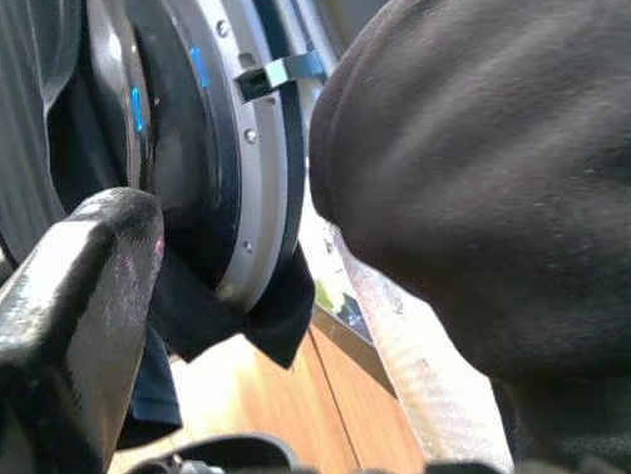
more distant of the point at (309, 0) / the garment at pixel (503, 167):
The point at (309, 0)
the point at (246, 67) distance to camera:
326mm
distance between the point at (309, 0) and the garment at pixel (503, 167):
279mm
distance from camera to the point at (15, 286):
63mm
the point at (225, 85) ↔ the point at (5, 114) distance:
200mm
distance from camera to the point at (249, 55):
326mm
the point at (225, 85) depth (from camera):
338mm
